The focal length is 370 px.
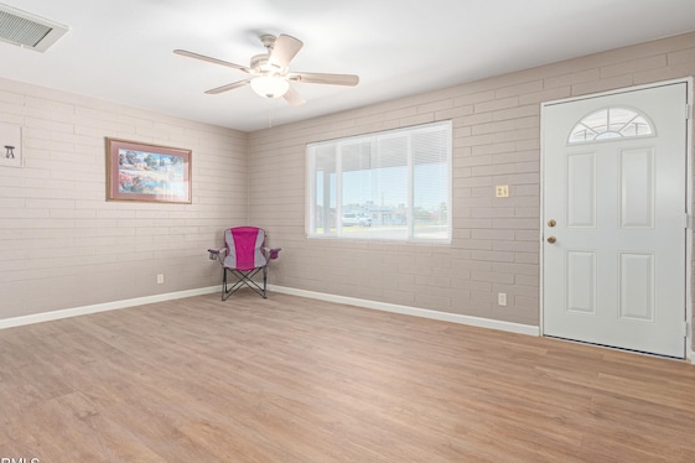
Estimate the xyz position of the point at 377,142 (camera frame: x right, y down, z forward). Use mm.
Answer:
(373, -1121, 4658)

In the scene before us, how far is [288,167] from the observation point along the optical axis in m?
5.59

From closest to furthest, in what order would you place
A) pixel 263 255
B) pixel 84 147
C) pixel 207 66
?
pixel 207 66, pixel 84 147, pixel 263 255

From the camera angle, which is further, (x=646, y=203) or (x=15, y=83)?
(x=15, y=83)

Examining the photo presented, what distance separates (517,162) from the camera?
3.58 m

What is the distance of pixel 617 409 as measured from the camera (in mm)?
2181

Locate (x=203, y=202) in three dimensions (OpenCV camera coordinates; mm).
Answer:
(-2149, -438, 5541)

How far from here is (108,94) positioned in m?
4.26

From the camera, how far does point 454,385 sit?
250cm

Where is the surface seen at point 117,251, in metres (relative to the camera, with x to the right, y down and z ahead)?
(-2.88, 0.25, 4.65)

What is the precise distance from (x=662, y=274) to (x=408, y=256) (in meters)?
2.28

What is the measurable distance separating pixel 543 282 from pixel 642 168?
123 cm

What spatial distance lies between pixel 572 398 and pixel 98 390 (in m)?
3.01

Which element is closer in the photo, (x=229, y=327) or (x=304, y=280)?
(x=229, y=327)

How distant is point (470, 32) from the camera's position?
112 inches

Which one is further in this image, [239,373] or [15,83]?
[15,83]

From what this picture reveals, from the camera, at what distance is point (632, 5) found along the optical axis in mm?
2439

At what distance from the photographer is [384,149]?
15.1 ft

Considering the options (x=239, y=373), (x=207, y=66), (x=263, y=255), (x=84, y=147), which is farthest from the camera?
(x=263, y=255)

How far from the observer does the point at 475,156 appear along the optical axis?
3839mm

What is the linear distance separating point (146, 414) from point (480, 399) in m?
1.97

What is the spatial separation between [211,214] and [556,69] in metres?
4.76

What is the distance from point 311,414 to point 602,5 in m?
3.20
